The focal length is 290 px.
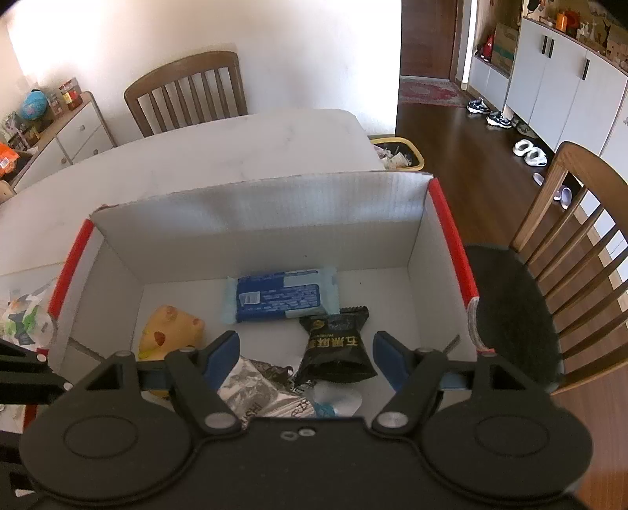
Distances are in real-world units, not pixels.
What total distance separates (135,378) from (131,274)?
9.13 inches

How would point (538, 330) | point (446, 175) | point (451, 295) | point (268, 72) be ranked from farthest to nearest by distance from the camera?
point (446, 175) → point (268, 72) → point (538, 330) → point (451, 295)

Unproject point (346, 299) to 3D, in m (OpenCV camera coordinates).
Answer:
(0.034, 0.028, 0.252)

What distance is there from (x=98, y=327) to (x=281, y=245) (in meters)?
0.175

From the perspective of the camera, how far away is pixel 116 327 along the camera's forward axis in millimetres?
223

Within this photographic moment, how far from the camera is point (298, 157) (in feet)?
1.242

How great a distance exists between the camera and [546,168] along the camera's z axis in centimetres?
141.1

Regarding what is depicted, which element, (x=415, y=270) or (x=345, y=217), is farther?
(x=415, y=270)

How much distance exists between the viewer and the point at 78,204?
39.8 cm

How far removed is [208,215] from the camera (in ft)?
0.677

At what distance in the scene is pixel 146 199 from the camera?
191mm

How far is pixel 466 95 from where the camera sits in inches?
81.74

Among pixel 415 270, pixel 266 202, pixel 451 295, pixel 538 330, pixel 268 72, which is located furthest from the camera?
pixel 268 72

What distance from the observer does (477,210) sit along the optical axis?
130.9cm

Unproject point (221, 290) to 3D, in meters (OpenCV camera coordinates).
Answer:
(-0.081, 0.021, 0.268)

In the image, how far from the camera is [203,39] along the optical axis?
779mm

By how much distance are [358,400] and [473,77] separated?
9.787 feet

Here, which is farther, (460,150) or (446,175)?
(460,150)

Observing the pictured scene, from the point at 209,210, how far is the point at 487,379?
0.198m

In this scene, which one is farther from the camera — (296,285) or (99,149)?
(99,149)

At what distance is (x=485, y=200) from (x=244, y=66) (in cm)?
134.6

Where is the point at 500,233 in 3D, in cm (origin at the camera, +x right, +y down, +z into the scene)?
(96.1, -17.2, 121.6)

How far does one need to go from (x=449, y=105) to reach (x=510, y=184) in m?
1.032
